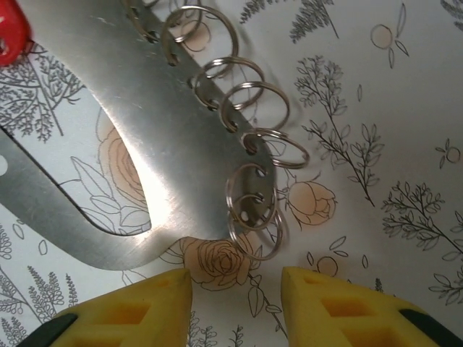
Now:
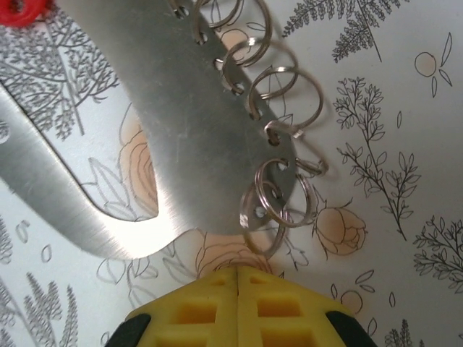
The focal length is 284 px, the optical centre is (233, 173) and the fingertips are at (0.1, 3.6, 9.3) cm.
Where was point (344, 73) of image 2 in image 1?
[303, 52]
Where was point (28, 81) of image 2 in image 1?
[4, 89]
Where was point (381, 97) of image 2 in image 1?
[341, 72]
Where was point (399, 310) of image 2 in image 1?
[372, 270]
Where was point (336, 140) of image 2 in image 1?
[300, 118]
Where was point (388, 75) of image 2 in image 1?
[346, 51]
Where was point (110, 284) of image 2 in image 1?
[104, 270]
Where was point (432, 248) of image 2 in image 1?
[399, 211]
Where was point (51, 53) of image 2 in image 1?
[21, 61]
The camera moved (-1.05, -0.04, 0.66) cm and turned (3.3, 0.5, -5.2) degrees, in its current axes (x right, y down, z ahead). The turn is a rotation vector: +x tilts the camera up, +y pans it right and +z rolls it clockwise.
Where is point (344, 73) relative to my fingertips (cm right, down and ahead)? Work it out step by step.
Same point in image 1: (303, 52)
Lens distortion: small
Corrected for the turn = (303, 52) rotated by (-3.3, -0.5, 5.2) degrees = (309, 78)
Parallax in x = 309 - 344 = -35 px
Pixels from centre = 309 - 233 = 76 px
Depth = (focal length * move right - pixels from centre * move ahead) / parallax = (284 * (-1.05) - 76 * 0.66) / (-35) = (-298.2 - 50.16) / (-35) = -348.36 / (-35) = 10.0 cm
Right of the camera = (x - centre x) * depth / focal length = (344 - 233) * 10.0 / 284 = 3.9 cm
Down from the camera = (y - centre y) * depth / focal length = (73 - 173) * 10.0 / 284 = -3.5 cm
From the fingertips = (right, down, depth) - fingertips = (3.9, -3.5, 10.0) - (0.1, 3.6, 9.3) = (3.8, -7.1, 0.7) cm
Is that point where the fingertips would close? no
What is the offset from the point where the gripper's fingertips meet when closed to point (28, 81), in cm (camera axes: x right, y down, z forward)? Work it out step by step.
Same point in image 1: (4, 89)
Lens distortion: small
Corrected for the turn = (4, 89) rotated by (-3.3, -0.5, 5.2) degrees = (12, 86)
Parallax in x = 12 - 28 = -16 px
Pixels from centre = 12 - 233 = -221 px
Depth = (focal length * move right - pixels from centre * move ahead) / parallax = (284 * (-1.05) - (-221) * 0.66) / (-16) = (-298.2 - (-145.86)) / (-16) = -152.34 / (-16) = 9.5 cm
Right of the camera = (x - centre x) * depth / focal length = (28 - 233) * 9.5 / 284 = -6.9 cm
Down from the camera = (y - centre y) * depth / focal length = (81 - 173) * 9.5 / 284 = -3.1 cm
From the fingertips = (right, down, depth) - fingertips = (-6.9, -3.1, 9.5) - (0.1, 3.6, 9.3) = (-7.0, -6.7, 0.2) cm
Is that point where the fingertips would close? no
